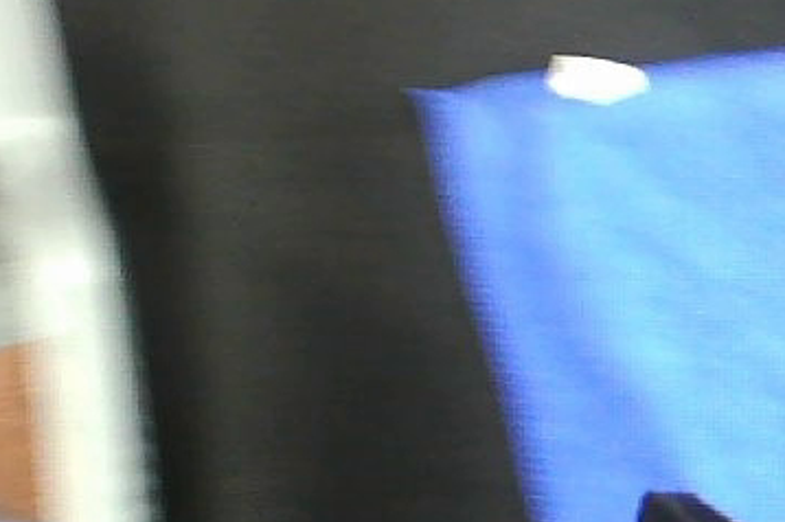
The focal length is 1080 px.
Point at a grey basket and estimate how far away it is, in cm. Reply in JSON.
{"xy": [71, 314], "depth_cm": 27.4}
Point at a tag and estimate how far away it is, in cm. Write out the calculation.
Position in the image: (597, 80)
Edge pixels: (547, 73), (647, 89)
Apparent size = sqrt((647 - 547)^2 + (89 - 73)^2) = 101 px
Physical size: about 4.1 cm
Depth = focal length * physical size / apparent size = 1080 * 4.1 / 101 = 43.8 cm
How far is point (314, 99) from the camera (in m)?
0.439
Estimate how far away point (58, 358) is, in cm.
27.4
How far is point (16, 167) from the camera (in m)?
0.266
